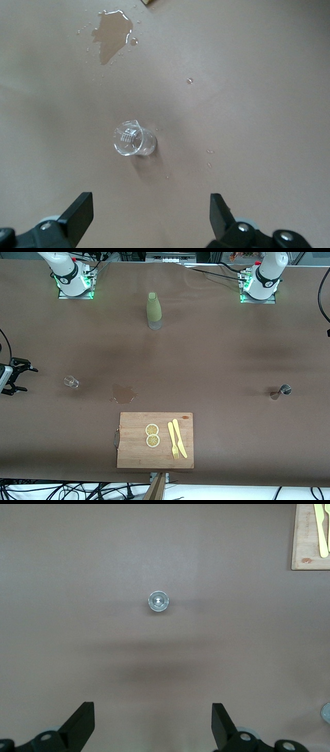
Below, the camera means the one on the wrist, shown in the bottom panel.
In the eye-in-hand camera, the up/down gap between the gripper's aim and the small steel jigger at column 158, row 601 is 4.3 in up.
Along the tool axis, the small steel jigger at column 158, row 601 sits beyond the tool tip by 16.7 in.
